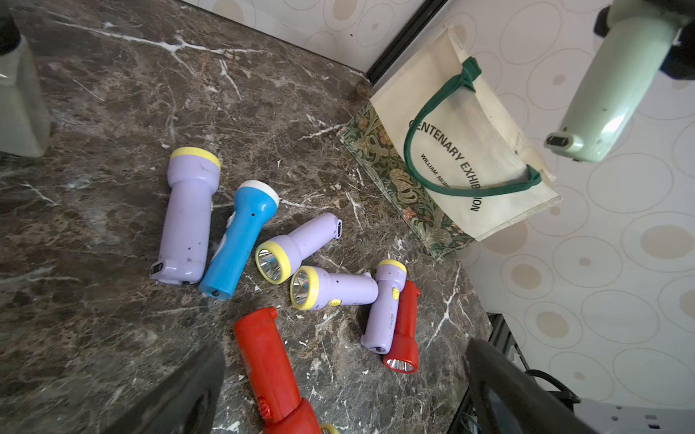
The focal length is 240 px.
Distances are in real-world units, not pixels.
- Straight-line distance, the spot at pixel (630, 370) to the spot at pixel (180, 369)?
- Close to 0.793 m.
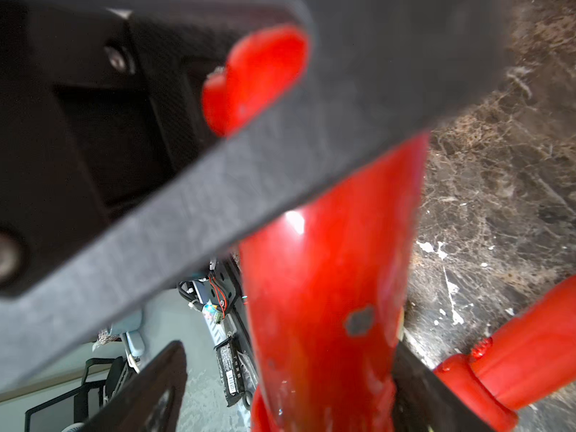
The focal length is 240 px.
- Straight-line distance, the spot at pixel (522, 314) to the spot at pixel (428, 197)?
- Close to 0.101 m.
